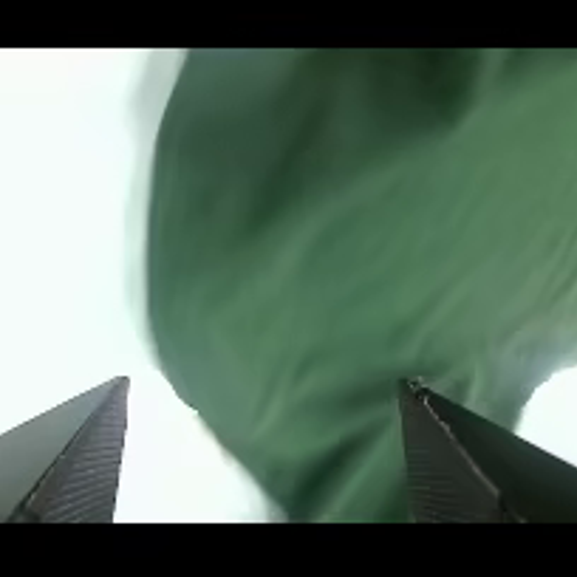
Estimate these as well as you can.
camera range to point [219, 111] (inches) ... 9.2
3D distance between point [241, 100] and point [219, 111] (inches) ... 0.4
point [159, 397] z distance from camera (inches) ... 10.8
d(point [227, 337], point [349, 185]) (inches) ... 3.2
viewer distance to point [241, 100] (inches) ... 9.3
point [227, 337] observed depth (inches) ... 11.1
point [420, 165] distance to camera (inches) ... 11.7
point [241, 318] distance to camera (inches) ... 11.1
